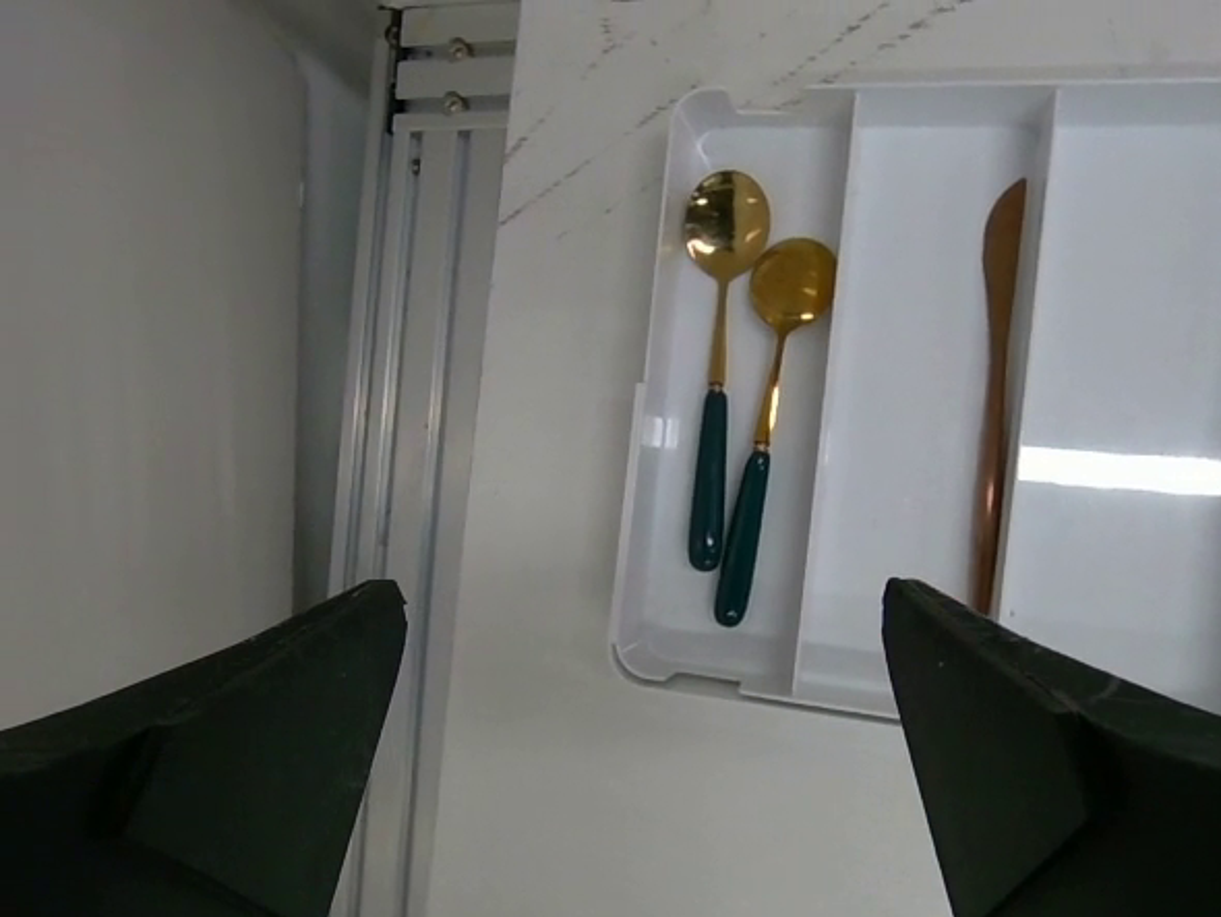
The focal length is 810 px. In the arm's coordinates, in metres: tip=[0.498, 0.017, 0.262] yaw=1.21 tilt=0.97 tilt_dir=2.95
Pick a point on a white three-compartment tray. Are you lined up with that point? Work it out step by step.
White three-compartment tray: pixel (1162, 557)
Spot straight below the gripper: (775, 572)
Offset right in the picture ≈ 0.165 m
Offset up in the picture ≈ 0.005 m
Picture right, in the arm's axes = (cos(yaw), sin(yaw)) = (cos(1.21), sin(1.21)) = (0.353, 0.936)
Picture up, in the arm's axes = (-sin(yaw), cos(yaw)) = (-0.936, 0.353)
Move = offset right × picture right + offset up × picture up = 0.165 × (0.353, 0.936) + 0.005 × (-0.936, 0.353) = (0.054, 0.156) m
New position = tip + move = (0.498, 0.017) + (0.054, 0.156) = (0.552, 0.173) m
Distance to move = √(0.054² + 0.156²) = 0.165 m
Lined up (within 0.02 m)? 0.165 ≥ 0.02, so no
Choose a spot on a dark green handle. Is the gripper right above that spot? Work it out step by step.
Dark green handle: pixel (748, 518)
Spot straight below the gripper: (775, 572)
Offset right in the picture ≈ -0.010 m
Offset up in the picture ≈ 0.025 m
Picture right, in the arm's axes = (cos(yaw), sin(yaw)) = (cos(1.21), sin(1.21)) = (0.353, 0.936)
Picture up, in the arm's axes = (-sin(yaw), cos(yaw)) = (-0.936, 0.353)
Move = offset right × picture right + offset up × picture up = -0.010 × (0.353, 0.936) + 0.025 × (-0.936, 0.353) = (-0.027, -0.001) m
New position = tip + move = (0.498, 0.017) + (-0.027, -0.001) = (0.471, 0.016) m
Distance to move = √((-0.027)² + (-0.001)²) = 0.027 m
Lined up (within 0.02 m)? 0.027 ≥ 0.02, so no
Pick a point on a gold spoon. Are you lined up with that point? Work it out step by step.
Gold spoon: pixel (793, 278)
Spot straight below the gripper: (775, 572)
Offset right in the picture ≈ 0.012 m
Offset up in the picture ≈ 0.135 m
Picture right, in the arm's axes = (cos(yaw), sin(yaw)) = (cos(1.21), sin(1.21)) = (0.353, 0.936)
Picture up, in the arm's axes = (-sin(yaw), cos(yaw)) = (-0.936, 0.353)
Move = offset right × picture right + offset up × picture up = 0.012 × (0.353, 0.936) + 0.135 × (-0.936, 0.353) = (-0.122, 0.059) m
New position = tip + move = (0.498, 0.017) + (-0.122, 0.059) = (0.376, 0.076) m
Distance to move = √((-0.122)² + 0.059²) = 0.136 m
Lined up (within 0.02 m)? 0.136 ≥ 0.02, so no
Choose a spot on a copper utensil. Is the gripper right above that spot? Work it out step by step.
Copper utensil: pixel (1008, 212)
Spot straight below the gripper: (775, 572)
Offset right in the picture ≈ 0.107 m
Offset up in the picture ≈ 0.159 m
Picture right, in the arm's axes = (cos(yaw), sin(yaw)) = (cos(1.21), sin(1.21)) = (0.353, 0.936)
Picture up, in the arm's axes = (-sin(yaw), cos(yaw)) = (-0.936, 0.353)
Move = offset right × picture right + offset up × picture up = 0.107 × (0.353, 0.936) + 0.159 × (-0.936, 0.353) = (-0.111, 0.156) m
New position = tip + move = (0.498, 0.017) + (-0.111, 0.156) = (0.387, 0.173) m
Distance to move = √((-0.111)² + 0.156²) = 0.191 m
Lined up (within 0.02 m)? 0.191 ≥ 0.02, so no
